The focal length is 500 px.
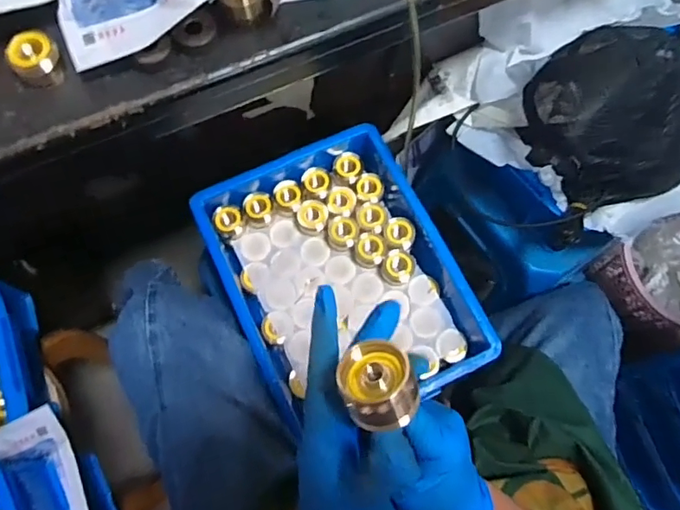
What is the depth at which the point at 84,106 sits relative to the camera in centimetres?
45.1

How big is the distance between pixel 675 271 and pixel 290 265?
85.1 centimetres

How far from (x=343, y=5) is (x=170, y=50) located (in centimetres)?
16.6

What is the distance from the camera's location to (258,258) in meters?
0.66

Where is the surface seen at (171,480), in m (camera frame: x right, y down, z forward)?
(-0.160, 0.214, 0.478)

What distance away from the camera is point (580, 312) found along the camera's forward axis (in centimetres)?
62.6

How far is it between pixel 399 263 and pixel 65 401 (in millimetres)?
499

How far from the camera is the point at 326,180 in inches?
26.66

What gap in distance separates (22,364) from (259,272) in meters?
0.30

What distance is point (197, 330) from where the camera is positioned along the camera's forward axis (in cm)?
51.7

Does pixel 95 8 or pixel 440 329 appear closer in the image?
pixel 95 8

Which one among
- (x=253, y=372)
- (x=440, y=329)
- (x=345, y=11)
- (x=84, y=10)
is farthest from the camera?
(x=440, y=329)

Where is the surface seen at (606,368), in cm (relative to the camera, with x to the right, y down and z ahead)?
(31.5, 13.5, 59.6)

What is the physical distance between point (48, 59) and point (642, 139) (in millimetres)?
610

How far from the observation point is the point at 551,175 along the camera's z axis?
65.3 centimetres

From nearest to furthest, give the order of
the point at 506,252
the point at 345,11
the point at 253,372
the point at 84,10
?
the point at 84,10
the point at 345,11
the point at 253,372
the point at 506,252

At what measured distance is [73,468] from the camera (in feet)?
1.81

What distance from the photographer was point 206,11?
0.45 m

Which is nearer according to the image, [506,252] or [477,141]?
[477,141]

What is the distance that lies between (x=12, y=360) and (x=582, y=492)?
652mm

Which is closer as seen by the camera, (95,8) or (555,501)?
(95,8)

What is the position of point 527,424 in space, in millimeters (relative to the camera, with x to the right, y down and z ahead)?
(206, 187, 553)

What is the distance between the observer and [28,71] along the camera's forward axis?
1.427 feet
